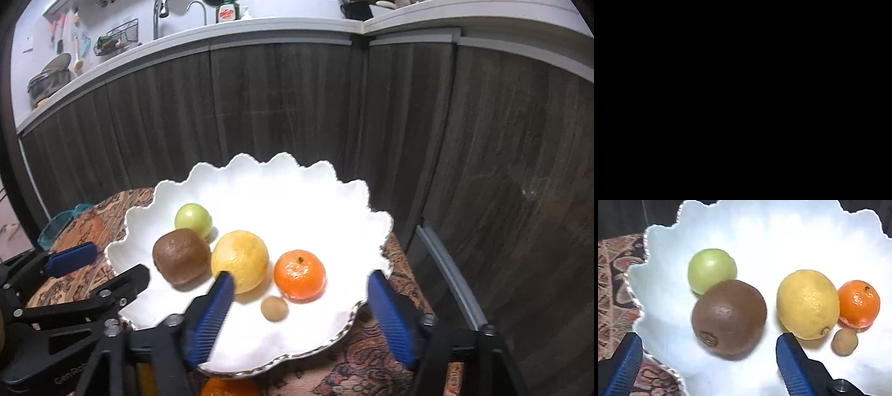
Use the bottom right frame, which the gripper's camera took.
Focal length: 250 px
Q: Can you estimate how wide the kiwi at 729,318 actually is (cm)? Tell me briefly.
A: The kiwi at 729,318 measures 5.7 centimetres across.
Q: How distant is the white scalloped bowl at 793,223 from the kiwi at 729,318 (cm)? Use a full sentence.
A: The Euclidean distance from the kiwi at 729,318 to the white scalloped bowl at 793,223 measures 17.5 centimetres.
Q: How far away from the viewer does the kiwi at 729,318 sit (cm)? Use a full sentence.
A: The kiwi at 729,318 lies at roughly 17.7 centimetres from the camera.
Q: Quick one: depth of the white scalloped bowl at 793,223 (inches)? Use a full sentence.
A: Measured from the camera, the white scalloped bowl at 793,223 is 11.6 inches away.
